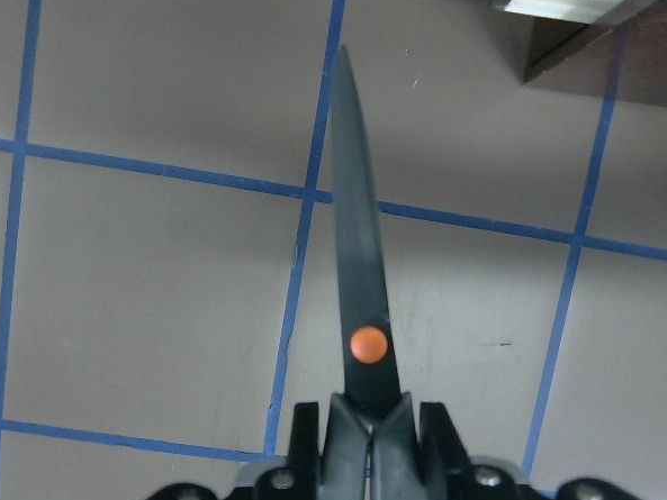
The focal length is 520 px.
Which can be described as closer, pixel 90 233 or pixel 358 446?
pixel 358 446

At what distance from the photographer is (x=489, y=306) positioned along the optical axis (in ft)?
1.517

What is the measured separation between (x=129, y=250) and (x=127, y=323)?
64 mm

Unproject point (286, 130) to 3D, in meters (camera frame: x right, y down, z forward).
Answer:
(-0.039, -0.100, 0.434)

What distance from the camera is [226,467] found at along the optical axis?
1.546 feet

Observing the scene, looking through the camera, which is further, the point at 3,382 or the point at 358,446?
the point at 3,382

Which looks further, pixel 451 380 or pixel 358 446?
pixel 451 380

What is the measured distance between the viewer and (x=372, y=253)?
0.149 m

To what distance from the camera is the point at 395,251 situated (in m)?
0.452

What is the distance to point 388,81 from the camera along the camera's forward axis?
17.01 inches

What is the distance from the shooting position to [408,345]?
0.464 m

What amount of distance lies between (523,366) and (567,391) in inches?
1.93

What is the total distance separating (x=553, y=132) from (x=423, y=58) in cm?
12.8

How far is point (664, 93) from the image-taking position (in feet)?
1.303

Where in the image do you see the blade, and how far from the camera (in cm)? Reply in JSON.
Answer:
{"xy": [360, 258], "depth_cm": 14.9}

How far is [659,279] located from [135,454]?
1.624 feet

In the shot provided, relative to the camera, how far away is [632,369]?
478mm

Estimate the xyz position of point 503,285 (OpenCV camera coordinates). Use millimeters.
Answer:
(150, 32, 460)
